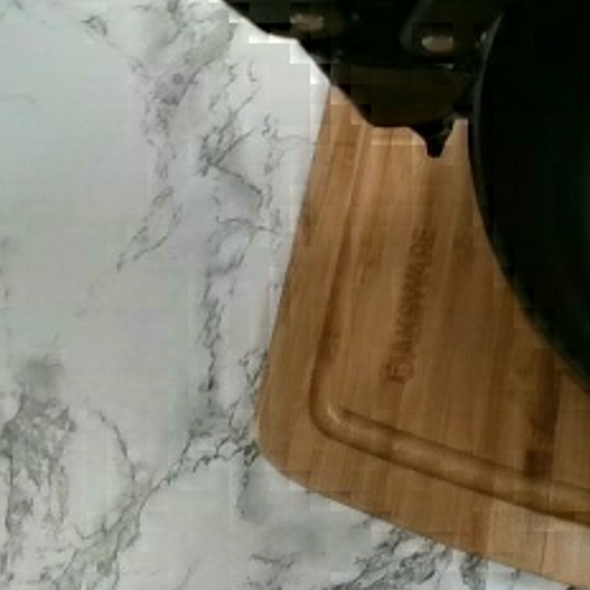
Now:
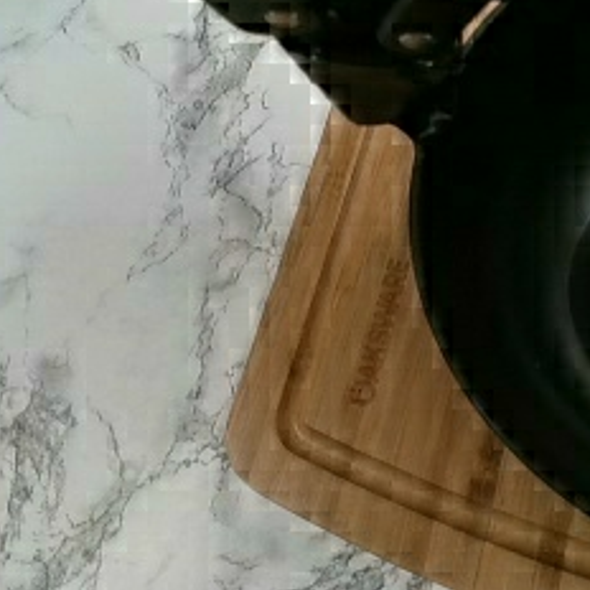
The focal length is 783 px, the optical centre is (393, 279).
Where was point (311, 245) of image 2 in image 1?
[327, 219]
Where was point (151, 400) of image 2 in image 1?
[158, 396]
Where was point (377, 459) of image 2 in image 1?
[422, 437]
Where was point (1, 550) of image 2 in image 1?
[2, 571]
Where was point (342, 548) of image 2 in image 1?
[385, 535]
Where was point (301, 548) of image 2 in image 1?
[341, 539]
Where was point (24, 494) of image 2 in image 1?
[22, 508]
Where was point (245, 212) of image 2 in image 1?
[242, 190]
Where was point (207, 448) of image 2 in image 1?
[227, 442]
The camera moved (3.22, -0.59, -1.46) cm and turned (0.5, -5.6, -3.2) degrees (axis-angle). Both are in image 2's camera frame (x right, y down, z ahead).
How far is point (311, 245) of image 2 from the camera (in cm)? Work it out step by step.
Match in image 1: (327, 219)
Lens distortion: small
Corrected for the turn = (327, 219) rotated by (-0.5, 5.6, 3.2) degrees = (407, 225)
Parallax in x = 407 - 311 = 96 px
Pixels from centre = 407 - 393 = 14 px
Depth = (focal length × move right - pixels from centre × move ahead) / parallax = (783 × 3.22 - 14 × (-1.46)) / 96 = (2521.26 - (-20.44)) / 96 = 2541.7 / 96 = 26.5 cm
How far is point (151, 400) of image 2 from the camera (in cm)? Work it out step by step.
Match in image 1: (158, 396)
Lens distortion: small
Corrected for the turn = (158, 396) rotated by (-0.5, 5.6, 3.2) degrees = (233, 389)
Parallax in x = 233 - 151 = 82 px
Pixels from centre = 233 - 393 = -160 px
Depth = (focal length × move right - pixels from centre × move ahead) / parallax = (783 × 3.22 - (-160) × (-1.46)) / 82 = (2521.26 - 233.6) / 82 = 2287.66 / 82 = 27.9 cm
